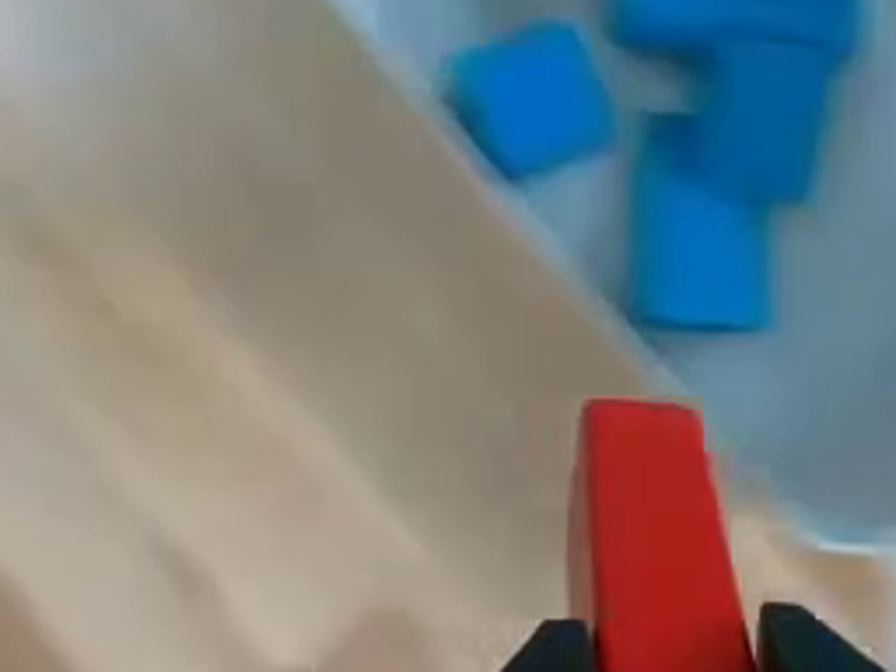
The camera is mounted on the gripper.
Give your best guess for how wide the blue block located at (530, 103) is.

1.4 in.

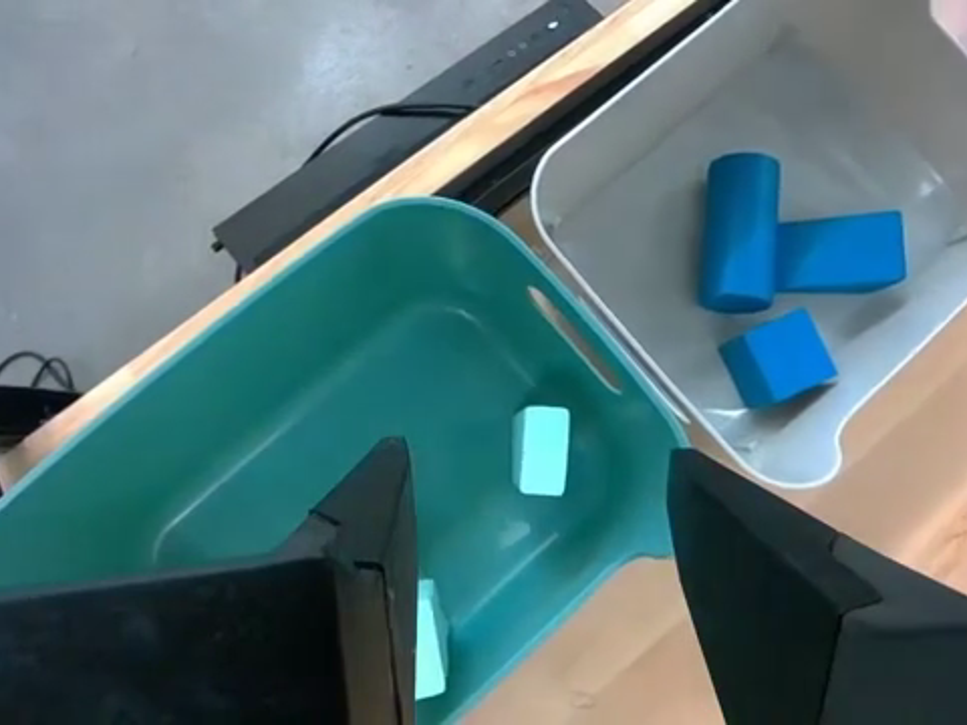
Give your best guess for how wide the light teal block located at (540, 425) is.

0.7 in.

